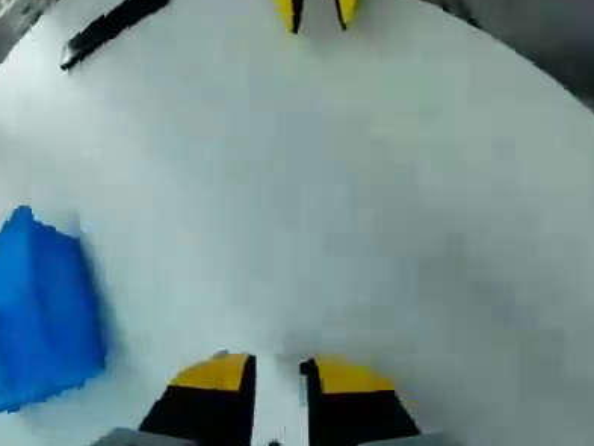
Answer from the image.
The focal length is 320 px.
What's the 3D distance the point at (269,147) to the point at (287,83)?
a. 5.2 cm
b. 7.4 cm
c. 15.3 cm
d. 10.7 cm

a.

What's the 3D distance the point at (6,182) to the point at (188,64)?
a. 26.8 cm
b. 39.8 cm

a.

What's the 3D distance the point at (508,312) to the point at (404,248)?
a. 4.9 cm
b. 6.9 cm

b.

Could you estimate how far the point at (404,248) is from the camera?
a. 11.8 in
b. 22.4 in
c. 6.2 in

c.

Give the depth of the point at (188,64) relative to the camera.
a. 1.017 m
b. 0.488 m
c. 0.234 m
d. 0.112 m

c.

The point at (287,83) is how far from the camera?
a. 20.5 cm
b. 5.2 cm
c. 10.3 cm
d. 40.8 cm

a.

